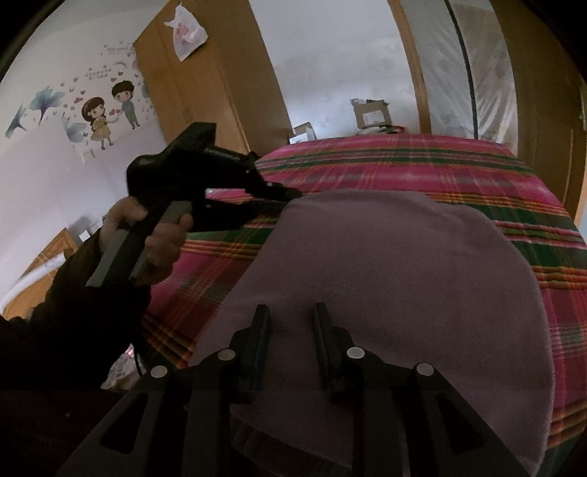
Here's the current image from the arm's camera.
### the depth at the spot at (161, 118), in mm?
1331 millimetres

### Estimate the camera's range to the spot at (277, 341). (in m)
0.120 metres

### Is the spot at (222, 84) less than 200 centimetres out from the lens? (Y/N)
Y

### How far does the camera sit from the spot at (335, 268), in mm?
149 millimetres

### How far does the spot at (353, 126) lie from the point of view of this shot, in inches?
53.5 inches

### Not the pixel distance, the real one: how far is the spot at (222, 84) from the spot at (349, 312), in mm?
1369 millimetres

